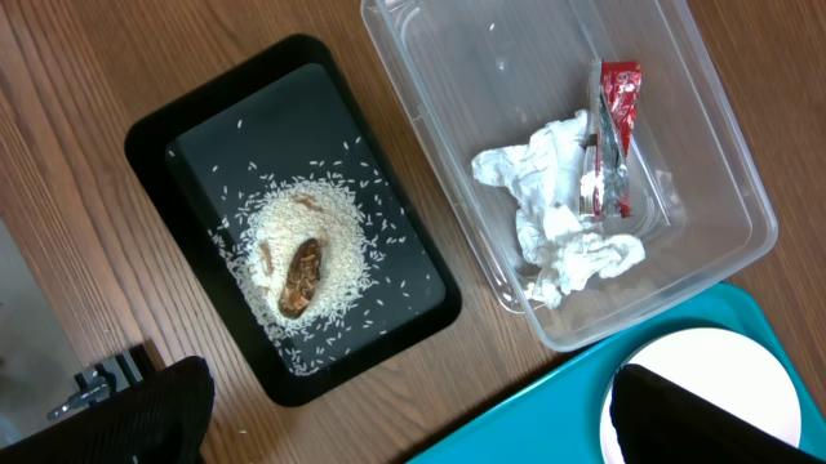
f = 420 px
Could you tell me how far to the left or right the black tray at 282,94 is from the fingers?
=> 0.117 m to the left
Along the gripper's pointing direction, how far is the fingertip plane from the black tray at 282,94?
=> 0.313 m
